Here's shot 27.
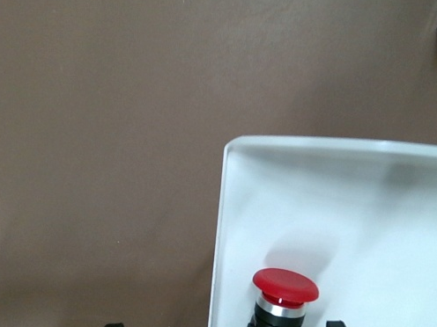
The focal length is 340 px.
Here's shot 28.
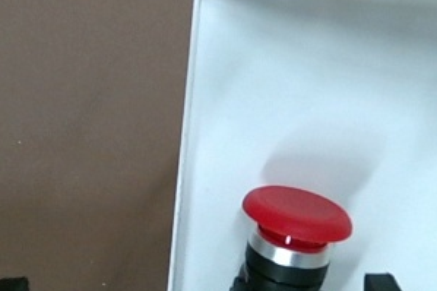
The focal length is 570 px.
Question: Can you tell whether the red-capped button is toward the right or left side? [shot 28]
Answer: right

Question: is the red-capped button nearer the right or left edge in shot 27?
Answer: right

